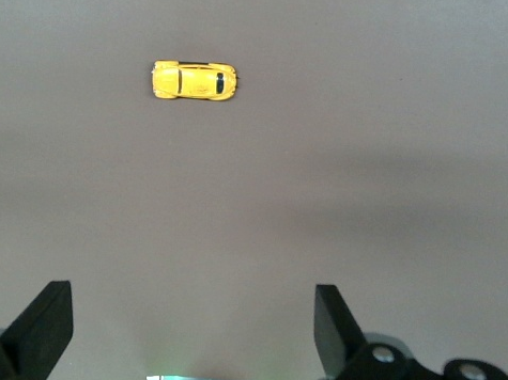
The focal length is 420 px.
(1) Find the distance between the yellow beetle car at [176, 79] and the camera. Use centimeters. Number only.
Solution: 50.8
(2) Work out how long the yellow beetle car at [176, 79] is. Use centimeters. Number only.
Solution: 10.5
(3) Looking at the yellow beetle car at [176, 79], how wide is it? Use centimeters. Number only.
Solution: 4.3
